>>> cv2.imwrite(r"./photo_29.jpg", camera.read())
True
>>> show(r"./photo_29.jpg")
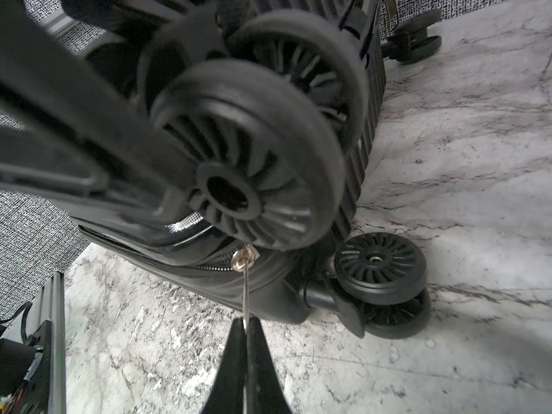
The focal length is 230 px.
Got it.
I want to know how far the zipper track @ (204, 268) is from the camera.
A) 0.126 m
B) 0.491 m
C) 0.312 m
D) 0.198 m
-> A) 0.126 m
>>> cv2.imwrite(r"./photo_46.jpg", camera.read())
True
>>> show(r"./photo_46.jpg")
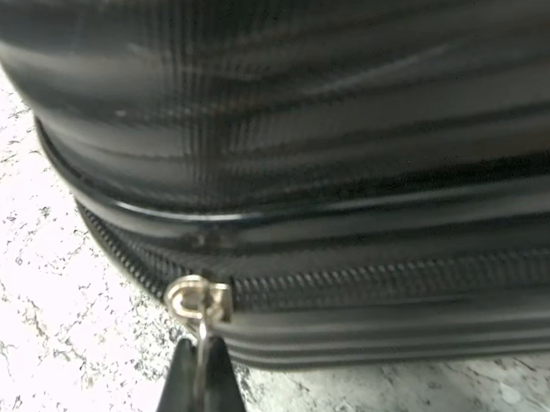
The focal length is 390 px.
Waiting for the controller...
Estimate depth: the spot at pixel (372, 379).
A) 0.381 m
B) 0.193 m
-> B) 0.193 m
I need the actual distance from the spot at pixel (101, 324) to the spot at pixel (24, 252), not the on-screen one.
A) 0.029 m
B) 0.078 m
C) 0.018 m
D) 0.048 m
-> B) 0.078 m
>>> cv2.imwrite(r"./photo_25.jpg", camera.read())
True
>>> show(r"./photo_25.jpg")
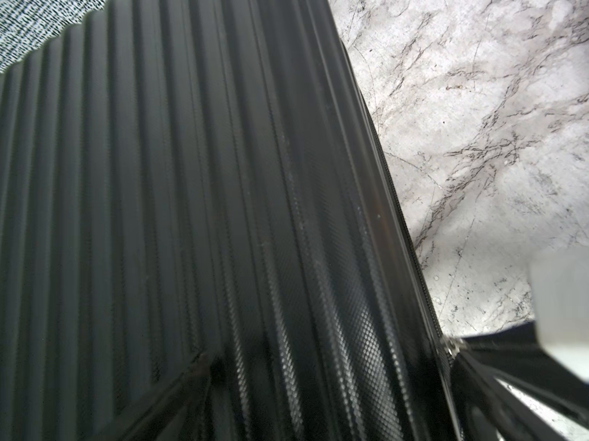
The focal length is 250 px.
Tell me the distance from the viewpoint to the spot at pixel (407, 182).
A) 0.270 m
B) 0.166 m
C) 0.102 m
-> A) 0.270 m
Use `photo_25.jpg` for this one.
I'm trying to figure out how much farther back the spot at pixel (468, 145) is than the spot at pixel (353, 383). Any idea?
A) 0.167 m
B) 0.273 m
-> A) 0.167 m
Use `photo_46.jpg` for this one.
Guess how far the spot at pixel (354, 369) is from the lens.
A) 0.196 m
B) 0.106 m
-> A) 0.196 m
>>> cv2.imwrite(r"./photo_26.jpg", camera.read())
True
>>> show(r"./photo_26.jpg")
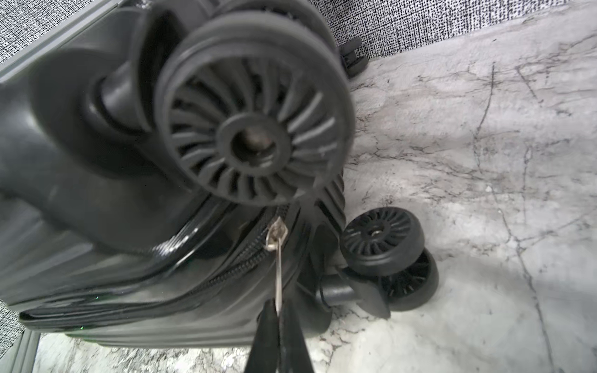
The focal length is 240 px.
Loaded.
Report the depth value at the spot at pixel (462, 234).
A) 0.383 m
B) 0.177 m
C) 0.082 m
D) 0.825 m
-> B) 0.177 m
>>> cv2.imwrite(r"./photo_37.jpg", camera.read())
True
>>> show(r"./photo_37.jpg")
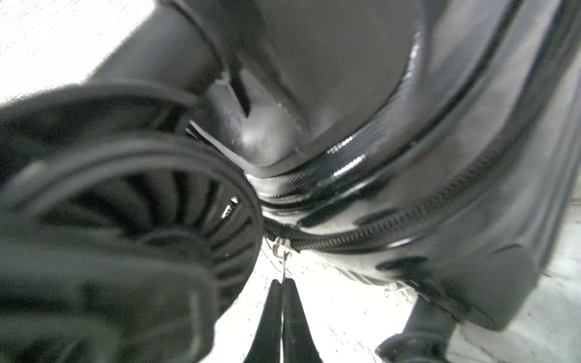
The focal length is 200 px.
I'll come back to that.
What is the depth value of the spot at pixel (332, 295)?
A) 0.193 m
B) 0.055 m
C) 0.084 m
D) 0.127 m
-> A) 0.193 m
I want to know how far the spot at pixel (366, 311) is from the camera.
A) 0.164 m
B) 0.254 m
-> A) 0.164 m
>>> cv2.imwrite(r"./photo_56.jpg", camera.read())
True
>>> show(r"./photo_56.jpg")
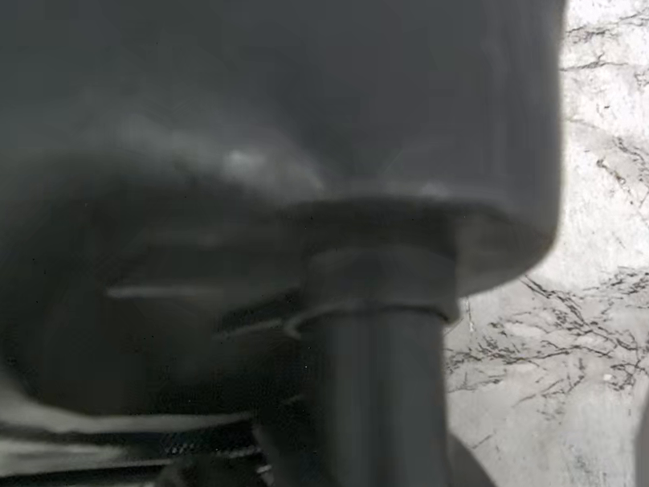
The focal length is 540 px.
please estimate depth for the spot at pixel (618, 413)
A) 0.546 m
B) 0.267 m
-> B) 0.267 m
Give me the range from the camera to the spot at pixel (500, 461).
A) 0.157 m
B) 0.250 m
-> B) 0.250 m
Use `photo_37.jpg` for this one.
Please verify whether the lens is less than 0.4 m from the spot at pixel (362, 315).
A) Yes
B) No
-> A) Yes
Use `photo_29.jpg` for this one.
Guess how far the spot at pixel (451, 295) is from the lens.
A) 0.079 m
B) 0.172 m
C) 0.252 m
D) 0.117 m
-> B) 0.172 m
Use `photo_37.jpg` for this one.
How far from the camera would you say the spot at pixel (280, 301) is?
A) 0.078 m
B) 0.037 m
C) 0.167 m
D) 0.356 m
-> A) 0.078 m
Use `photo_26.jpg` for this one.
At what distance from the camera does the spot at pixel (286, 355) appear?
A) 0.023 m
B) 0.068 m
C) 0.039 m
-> B) 0.068 m
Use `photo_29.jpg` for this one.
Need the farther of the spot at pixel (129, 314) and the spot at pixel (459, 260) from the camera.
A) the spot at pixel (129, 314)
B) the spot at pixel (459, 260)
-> A) the spot at pixel (129, 314)
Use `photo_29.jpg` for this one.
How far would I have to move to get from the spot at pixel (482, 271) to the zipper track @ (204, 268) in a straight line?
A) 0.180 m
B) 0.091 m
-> A) 0.180 m
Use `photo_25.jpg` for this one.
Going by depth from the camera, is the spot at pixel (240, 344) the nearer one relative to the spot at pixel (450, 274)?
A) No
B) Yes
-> B) Yes
